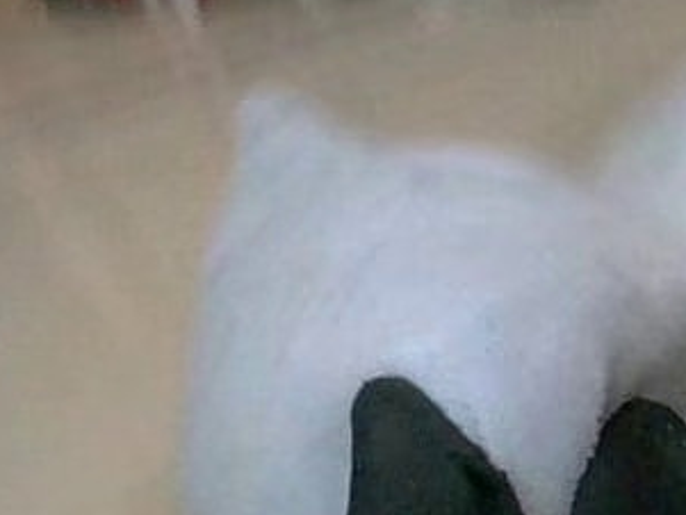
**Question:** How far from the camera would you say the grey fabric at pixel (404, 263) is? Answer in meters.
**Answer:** About 0.112 meters.

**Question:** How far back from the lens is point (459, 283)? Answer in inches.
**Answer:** It's 4.0 inches away.

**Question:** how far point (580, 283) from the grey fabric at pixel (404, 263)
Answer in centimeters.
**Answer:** roughly 2.3 centimeters

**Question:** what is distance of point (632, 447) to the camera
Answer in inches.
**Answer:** I'd say 2.9 inches.

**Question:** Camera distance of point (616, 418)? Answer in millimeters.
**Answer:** About 79 millimeters from the camera.

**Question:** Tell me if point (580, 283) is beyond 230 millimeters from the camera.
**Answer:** No.

